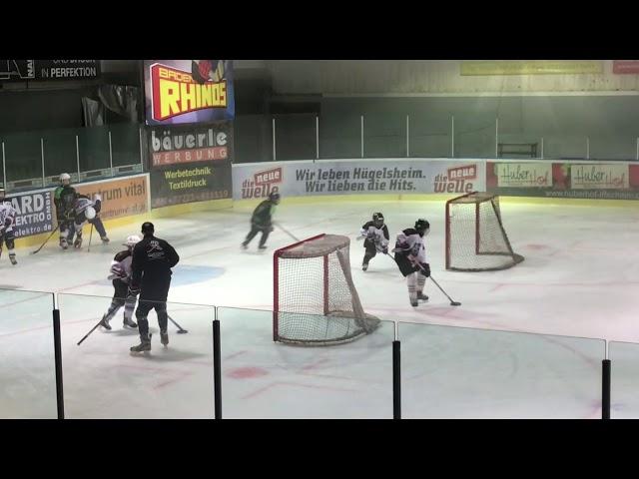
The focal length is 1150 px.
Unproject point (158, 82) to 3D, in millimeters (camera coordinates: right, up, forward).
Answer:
(-3083, 3007, 21969)

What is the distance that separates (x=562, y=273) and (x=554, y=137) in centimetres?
1056

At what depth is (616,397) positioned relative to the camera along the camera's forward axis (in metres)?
7.85

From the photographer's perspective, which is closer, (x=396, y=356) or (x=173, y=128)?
(x=396, y=356)

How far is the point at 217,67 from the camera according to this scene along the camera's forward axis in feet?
76.5

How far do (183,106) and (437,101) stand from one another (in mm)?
8248

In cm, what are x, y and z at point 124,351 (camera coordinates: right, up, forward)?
(-147, -85, 865)

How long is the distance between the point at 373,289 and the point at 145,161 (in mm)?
8132

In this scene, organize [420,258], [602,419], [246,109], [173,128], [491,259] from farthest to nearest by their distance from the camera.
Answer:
[246,109] → [173,128] → [491,259] → [420,258] → [602,419]

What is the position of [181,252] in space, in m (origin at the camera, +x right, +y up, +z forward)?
(-2.23, -0.22, 18.50)

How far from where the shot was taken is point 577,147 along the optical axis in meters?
25.9

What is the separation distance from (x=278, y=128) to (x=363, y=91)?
9.90 feet

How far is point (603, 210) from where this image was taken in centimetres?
2295

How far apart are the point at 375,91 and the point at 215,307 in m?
21.4

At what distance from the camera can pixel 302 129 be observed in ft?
89.9

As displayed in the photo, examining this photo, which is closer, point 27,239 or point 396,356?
point 396,356

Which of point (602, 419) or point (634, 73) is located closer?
point (602, 419)

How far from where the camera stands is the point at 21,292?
9055mm

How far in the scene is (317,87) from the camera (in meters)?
29.3

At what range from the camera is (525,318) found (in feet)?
44.4

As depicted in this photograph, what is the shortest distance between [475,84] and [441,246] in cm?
1041

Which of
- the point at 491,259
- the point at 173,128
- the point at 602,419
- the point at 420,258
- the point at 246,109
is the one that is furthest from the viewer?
the point at 246,109

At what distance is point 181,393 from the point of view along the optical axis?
8.48 metres
